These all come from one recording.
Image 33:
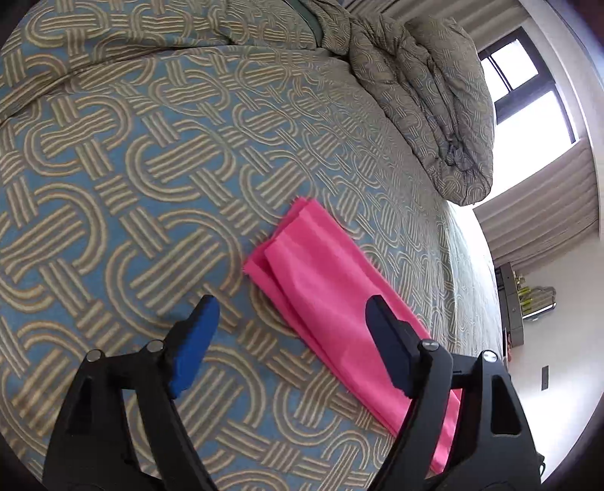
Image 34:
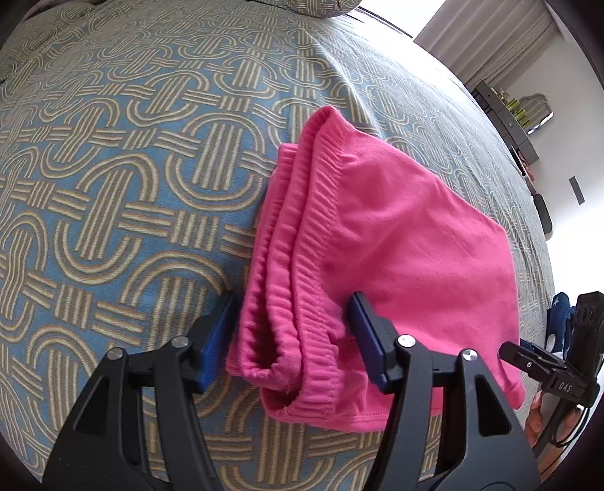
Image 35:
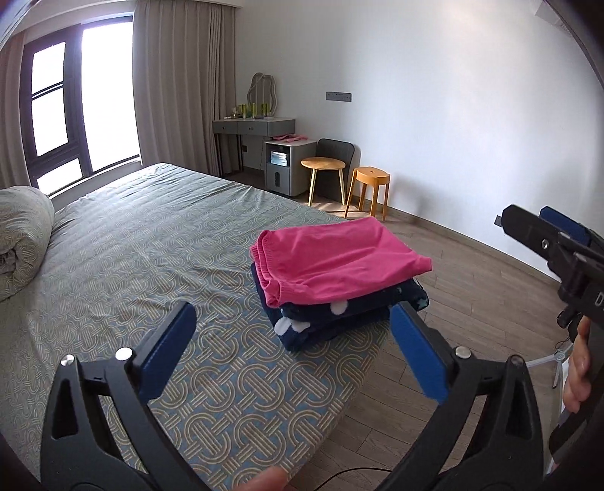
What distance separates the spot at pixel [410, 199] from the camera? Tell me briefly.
The camera is 177.3 centimetres from the spot at pixel [410, 199].

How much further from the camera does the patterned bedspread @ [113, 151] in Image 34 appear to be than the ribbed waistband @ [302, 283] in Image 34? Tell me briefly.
The gap is 2.5 centimetres.

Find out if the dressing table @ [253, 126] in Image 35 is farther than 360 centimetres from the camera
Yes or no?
No

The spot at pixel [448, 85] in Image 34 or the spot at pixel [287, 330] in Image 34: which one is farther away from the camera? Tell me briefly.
The spot at pixel [448, 85] in Image 34 is farther.

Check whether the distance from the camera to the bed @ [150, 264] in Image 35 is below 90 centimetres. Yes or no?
Yes

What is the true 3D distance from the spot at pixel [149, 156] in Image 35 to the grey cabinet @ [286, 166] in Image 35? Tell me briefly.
About 142.2 centimetres.

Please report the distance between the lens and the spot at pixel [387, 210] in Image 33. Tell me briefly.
Its depth is about 29.5 centimetres.

